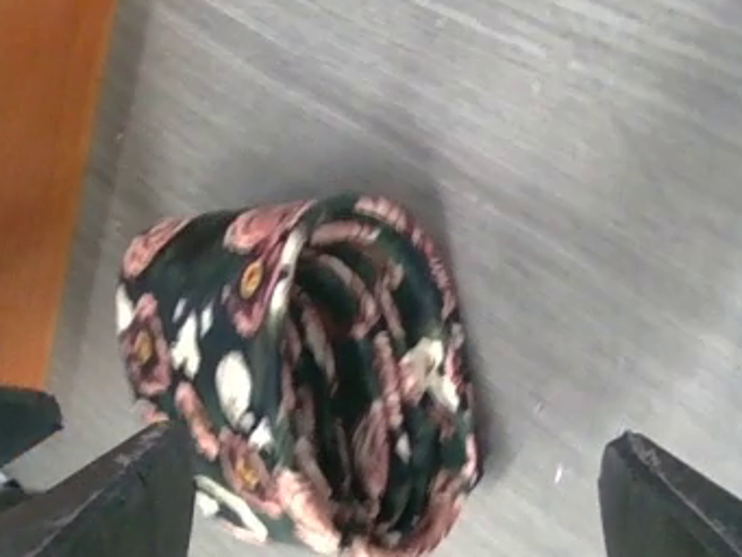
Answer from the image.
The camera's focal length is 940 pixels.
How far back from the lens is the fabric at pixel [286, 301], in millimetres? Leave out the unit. 198
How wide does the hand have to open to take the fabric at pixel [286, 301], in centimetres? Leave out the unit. 7.8
